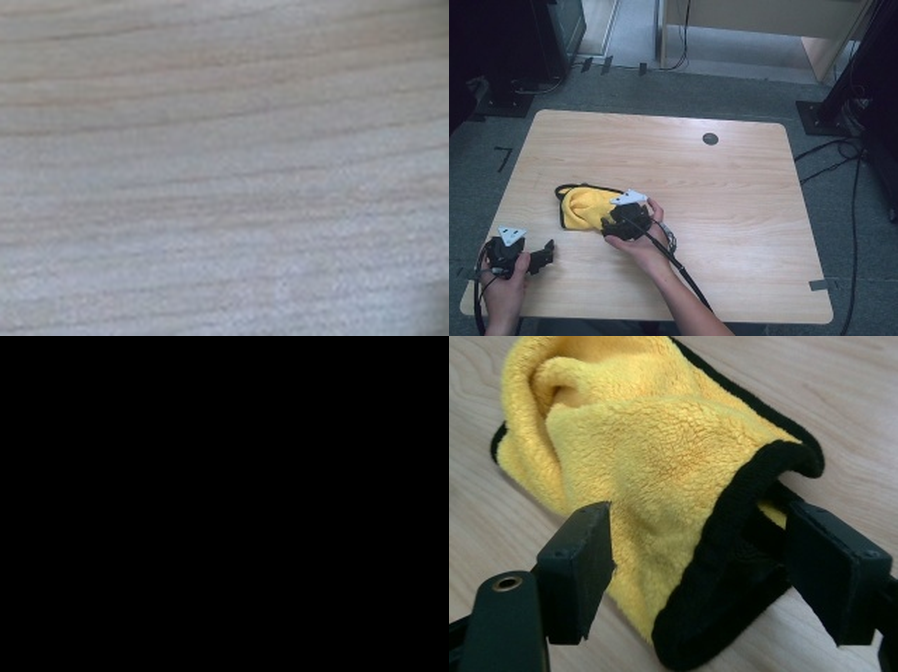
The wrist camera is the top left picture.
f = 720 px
The spot at 390,164 sits 4.6 in from the camera.
Relative to the camera, the spot at 281,78 sits at a depth of 4.8 in.
The camera's distance to the spot at 74,101 comes out to 4.5 in.
The spot at 271,131 sits 4.6 in from the camera.
